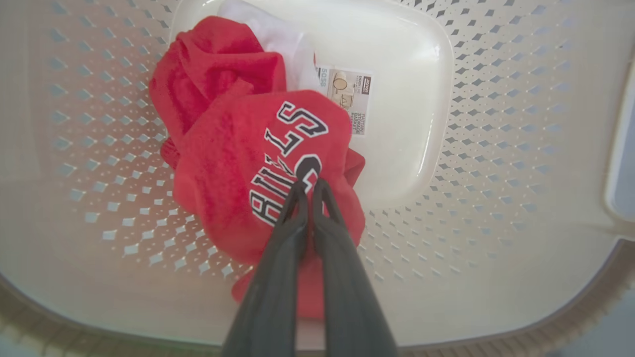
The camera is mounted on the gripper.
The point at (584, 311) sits 105 mm from the camera.
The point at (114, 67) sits 152 mm from the camera.
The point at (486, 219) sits 176 mm from the camera.
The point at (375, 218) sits 225 mm from the camera.
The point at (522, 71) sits 169 mm from the camera.
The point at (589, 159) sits 131 mm from the camera.
